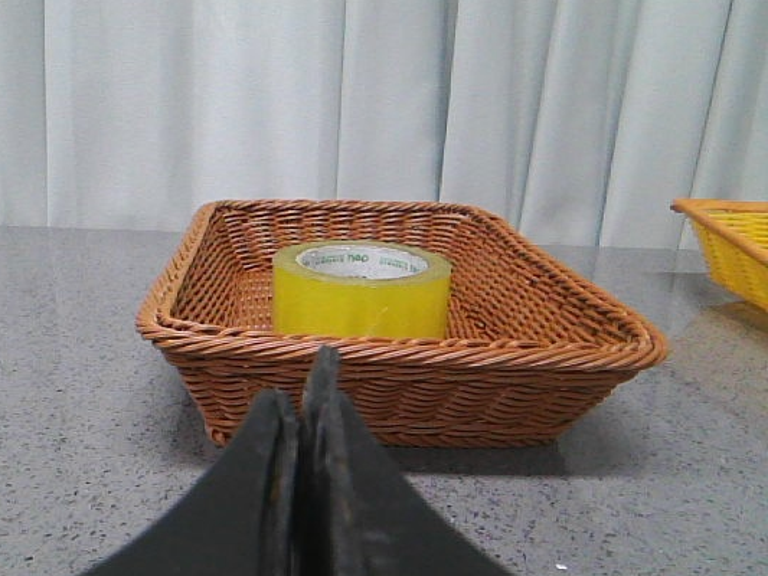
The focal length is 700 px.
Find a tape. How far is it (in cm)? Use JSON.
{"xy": [343, 288], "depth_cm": 39.1}
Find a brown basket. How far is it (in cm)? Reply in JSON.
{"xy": [458, 393], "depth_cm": 31.5}
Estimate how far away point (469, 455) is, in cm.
34.3
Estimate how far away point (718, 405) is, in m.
0.41
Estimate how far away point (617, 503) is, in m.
0.31
